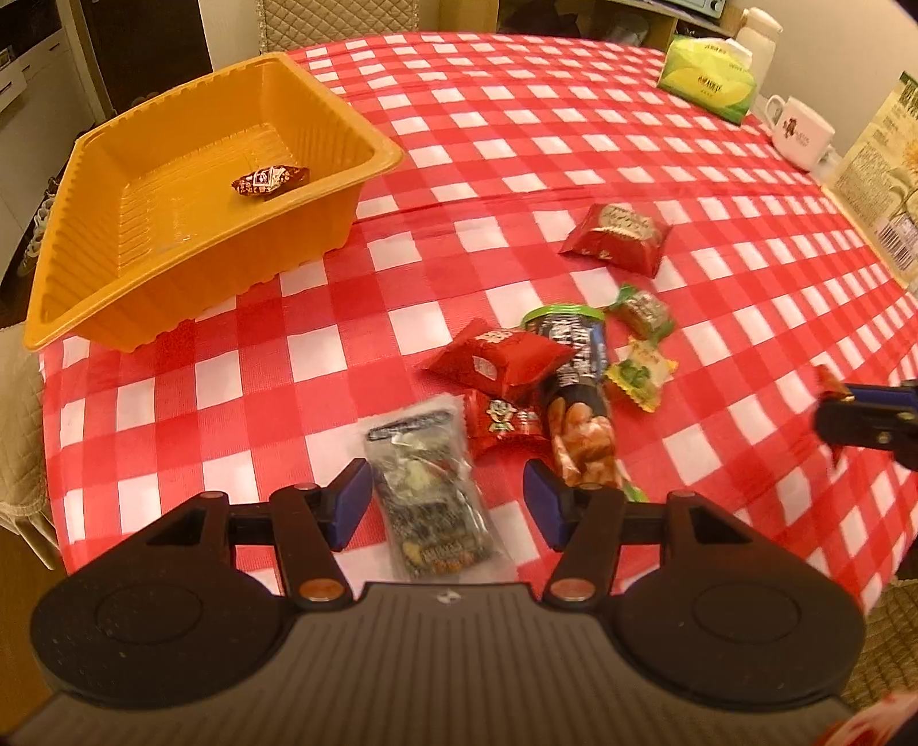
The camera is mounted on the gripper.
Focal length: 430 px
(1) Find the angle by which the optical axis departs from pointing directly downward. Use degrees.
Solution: 29
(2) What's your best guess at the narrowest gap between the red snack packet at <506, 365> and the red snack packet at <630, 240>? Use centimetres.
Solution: 7.6
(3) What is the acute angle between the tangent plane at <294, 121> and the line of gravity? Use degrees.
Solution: 15
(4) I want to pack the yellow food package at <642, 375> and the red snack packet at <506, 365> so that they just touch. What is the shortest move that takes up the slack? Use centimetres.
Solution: 2.8
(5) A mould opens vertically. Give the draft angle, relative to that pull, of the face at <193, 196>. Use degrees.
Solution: 89
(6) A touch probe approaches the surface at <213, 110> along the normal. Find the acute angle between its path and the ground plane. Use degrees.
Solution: 15
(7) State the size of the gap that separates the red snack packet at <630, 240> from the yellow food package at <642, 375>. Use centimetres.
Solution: 4.2
